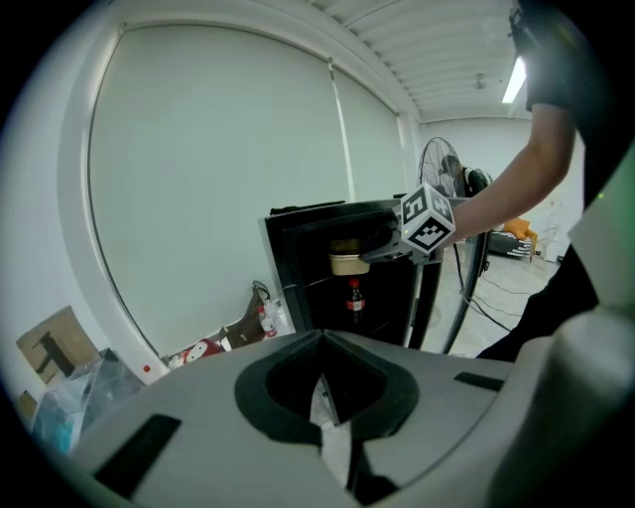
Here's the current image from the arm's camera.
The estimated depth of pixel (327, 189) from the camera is 118.9 cm.
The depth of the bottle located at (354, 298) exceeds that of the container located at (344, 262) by 8.9 cm.
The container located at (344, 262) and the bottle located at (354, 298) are 15.3 cm apart.
